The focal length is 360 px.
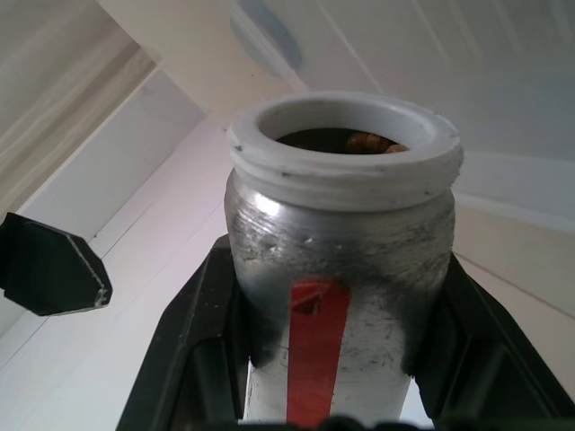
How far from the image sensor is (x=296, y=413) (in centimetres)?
7.7

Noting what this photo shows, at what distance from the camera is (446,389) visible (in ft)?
0.22

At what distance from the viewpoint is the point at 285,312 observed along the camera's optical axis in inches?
2.47

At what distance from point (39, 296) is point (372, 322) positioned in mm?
135

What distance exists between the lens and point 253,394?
8.4cm

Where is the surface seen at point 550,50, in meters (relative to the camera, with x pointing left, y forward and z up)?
(-0.069, 0.092, 0.044)

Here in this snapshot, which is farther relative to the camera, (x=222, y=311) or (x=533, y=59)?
(x=533, y=59)

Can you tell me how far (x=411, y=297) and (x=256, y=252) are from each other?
0.092 feet

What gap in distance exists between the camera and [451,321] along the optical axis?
64 mm

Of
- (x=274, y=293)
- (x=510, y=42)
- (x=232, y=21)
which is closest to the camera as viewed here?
(x=274, y=293)

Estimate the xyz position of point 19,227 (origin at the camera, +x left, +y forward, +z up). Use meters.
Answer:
(0.113, 0.147, -0.004)

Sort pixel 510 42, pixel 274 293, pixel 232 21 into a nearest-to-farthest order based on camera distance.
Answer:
pixel 274 293 → pixel 510 42 → pixel 232 21

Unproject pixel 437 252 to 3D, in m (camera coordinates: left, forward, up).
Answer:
(-0.026, 0.061, -0.006)

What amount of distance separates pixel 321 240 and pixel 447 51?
9.9cm

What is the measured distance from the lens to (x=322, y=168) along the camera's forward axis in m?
0.05

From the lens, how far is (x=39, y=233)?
14.5 centimetres

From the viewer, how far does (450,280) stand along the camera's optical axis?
72mm

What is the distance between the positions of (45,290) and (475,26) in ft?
0.57

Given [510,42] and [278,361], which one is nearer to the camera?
[278,361]

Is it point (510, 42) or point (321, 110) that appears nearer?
point (321, 110)

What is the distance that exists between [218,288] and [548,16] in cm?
10.1

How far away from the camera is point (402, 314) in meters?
0.06

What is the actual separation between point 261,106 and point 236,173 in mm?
15
